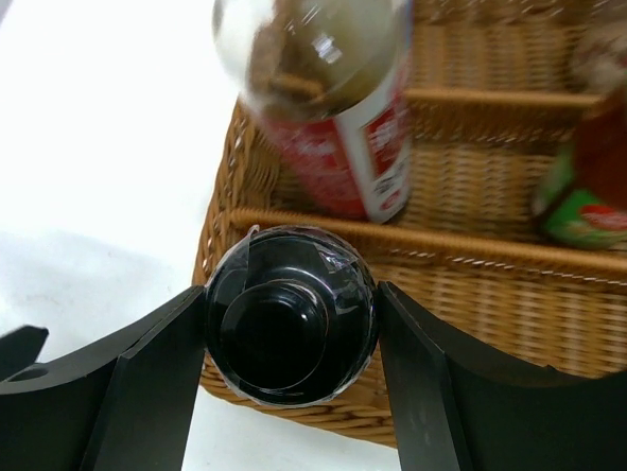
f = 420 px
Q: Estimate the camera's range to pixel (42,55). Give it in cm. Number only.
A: 42.2
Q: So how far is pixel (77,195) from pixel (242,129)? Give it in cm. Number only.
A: 19.5
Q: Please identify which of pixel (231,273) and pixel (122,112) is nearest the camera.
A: pixel (231,273)
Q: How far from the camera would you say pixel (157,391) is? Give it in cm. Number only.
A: 9.7
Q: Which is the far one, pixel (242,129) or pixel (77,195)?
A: pixel (77,195)
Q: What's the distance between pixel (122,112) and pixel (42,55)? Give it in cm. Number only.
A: 13.6
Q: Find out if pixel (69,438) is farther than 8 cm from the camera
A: No
